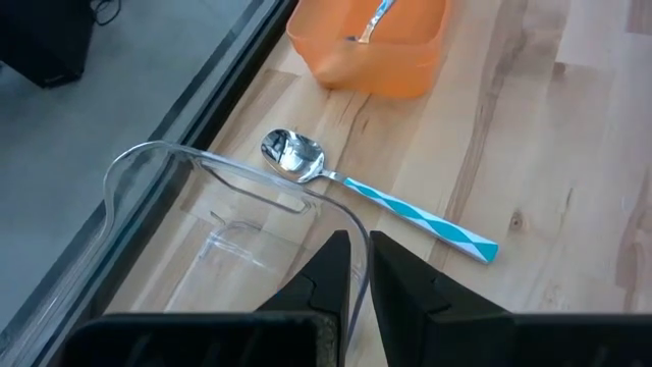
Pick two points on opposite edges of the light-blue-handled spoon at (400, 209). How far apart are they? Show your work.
Physical size ~ 19.8 cm
Edge pixels: (262, 141), (494, 256)
Apparent size = sqrt((494 - 262)**2 + (256 - 141)**2) = 259 px
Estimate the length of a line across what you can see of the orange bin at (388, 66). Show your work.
Physical size ~ 11.9 cm
Edge pixels: (295, 48), (441, 48)
Apparent size = 441 - 295 = 146 px
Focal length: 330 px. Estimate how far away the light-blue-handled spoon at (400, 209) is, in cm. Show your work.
Depth = focal length * physical size / apparent size = 330 * 19.8 / 259 = 25.2 cm
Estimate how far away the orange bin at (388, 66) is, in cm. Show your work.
Depth = focal length * physical size / apparent size = 330 * 11.9 / 146 = 26.9 cm
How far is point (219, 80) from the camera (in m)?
0.342
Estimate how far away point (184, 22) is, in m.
1.890
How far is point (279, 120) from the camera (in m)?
0.321
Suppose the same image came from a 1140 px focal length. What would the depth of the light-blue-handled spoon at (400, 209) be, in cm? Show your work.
Depth = focal length * physical size / apparent size = 1140 * 19.8 / 259 = 87.2 cm
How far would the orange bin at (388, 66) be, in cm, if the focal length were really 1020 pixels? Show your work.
Depth = focal length * physical size / apparent size = 1020 * 11.9 / 146 = 83.1 cm
